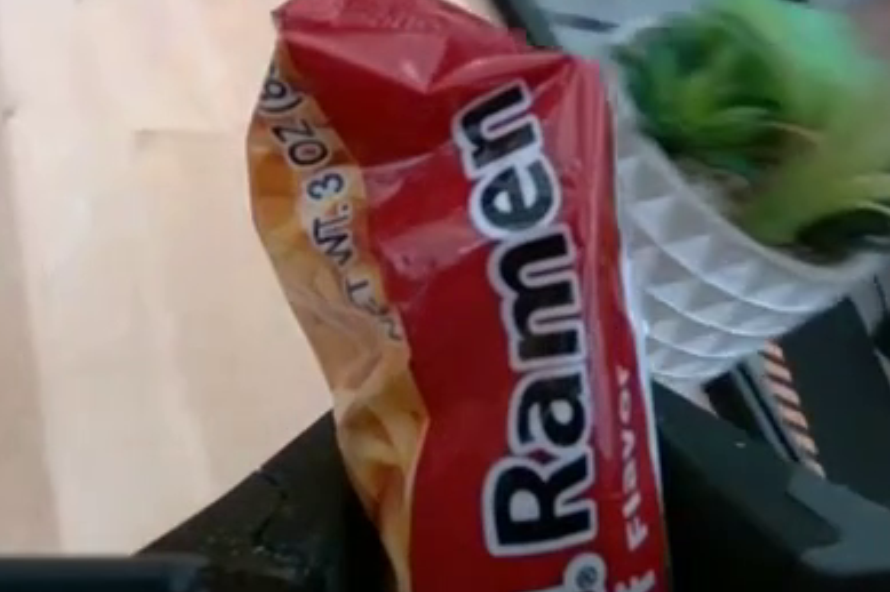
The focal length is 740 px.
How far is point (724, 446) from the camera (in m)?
0.079
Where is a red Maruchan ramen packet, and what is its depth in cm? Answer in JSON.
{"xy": [433, 138], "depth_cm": 7.6}
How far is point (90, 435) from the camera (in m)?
0.234
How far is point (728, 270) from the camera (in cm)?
24.2
